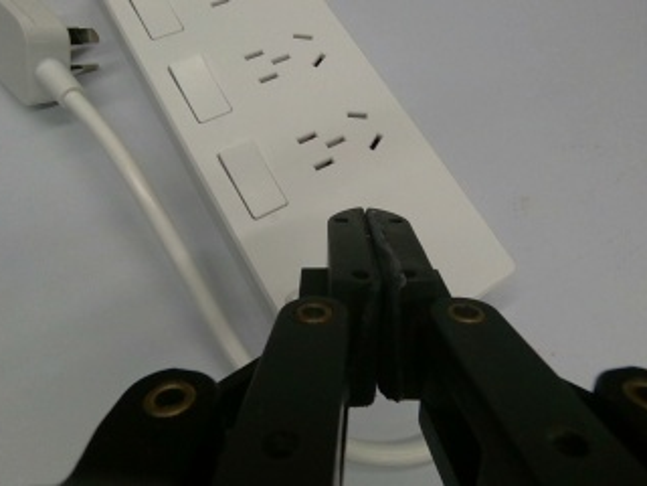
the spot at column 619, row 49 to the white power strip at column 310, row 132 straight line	204 millimetres
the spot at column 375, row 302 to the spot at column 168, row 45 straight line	149 millimetres
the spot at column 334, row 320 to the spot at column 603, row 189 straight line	197 millimetres
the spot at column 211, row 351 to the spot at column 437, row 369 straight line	108 millimetres
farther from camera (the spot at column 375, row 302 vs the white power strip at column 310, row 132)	the white power strip at column 310, row 132
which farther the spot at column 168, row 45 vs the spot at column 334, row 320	the spot at column 168, row 45
